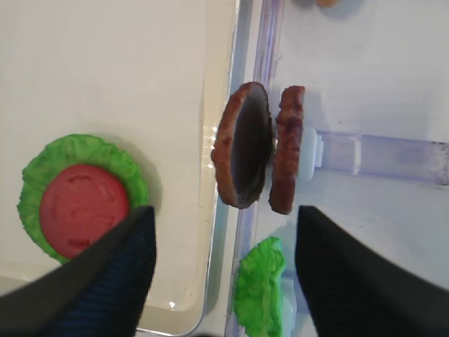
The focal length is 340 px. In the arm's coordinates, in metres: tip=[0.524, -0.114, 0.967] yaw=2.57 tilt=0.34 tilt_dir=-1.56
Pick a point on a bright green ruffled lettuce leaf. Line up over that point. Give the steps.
Bright green ruffled lettuce leaf: at (257, 296)
Spot straight below the gripper: (258, 173)
Error right in the picture ≈ -0.002 m
Error up in the picture ≈ -0.112 m
Picture right, in the arm's axes = (cos(yaw), sin(yaw)) = (cos(2.57), sin(2.57)) = (-0.841, 0.541)
Picture up, in the arm's axes = (-sin(yaw), cos(yaw)) = (-0.541, -0.841)
Move = error right · picture right + error up · picture up = -0.002 · (-0.841, 0.541) + (-0.112) · (-0.541, -0.841) = (0.062, 0.093) m
Target = tip + move = (0.524, -0.114) + (0.062, 0.093) = (0.586, -0.021) m
Distance to move = √(0.062² + 0.093²) = 0.112 m
Lined up to begin with (within 0.02 m)? 0.112 ≥ 0.02, so no
